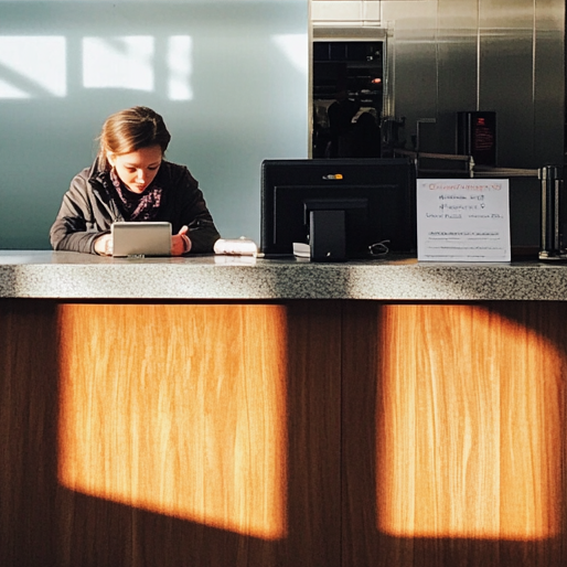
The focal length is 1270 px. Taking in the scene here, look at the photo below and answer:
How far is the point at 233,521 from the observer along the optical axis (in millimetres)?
4468

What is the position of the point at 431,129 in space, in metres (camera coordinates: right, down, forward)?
(1.90, -1.97, 16.39)

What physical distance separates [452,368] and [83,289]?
1291mm

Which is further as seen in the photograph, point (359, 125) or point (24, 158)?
point (359, 125)

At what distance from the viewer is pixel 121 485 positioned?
445 centimetres

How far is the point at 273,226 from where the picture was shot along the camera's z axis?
15.3ft

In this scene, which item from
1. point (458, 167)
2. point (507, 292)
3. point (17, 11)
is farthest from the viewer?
point (458, 167)

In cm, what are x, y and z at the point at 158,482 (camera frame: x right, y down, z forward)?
(-43, 69, 445)

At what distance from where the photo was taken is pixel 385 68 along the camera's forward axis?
16.8m

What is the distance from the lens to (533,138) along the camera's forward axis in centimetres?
1593

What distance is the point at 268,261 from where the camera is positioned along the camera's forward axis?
14.8 feet

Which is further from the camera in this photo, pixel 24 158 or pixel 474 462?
pixel 24 158

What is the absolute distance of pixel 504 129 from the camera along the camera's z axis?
15.9 meters

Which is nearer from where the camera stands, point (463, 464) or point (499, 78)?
point (463, 464)

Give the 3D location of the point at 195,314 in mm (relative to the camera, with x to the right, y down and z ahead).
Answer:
(-302, 108, 4390)

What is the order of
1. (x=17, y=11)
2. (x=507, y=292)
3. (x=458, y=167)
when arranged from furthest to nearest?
(x=458, y=167) > (x=17, y=11) > (x=507, y=292)

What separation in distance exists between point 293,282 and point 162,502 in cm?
89

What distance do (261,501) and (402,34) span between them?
12.9 m

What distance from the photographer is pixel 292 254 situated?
470 centimetres

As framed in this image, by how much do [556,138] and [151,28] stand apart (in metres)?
10.2

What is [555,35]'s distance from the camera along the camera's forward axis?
15744mm

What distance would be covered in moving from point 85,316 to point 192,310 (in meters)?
0.37

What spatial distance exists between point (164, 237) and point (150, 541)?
1.09m
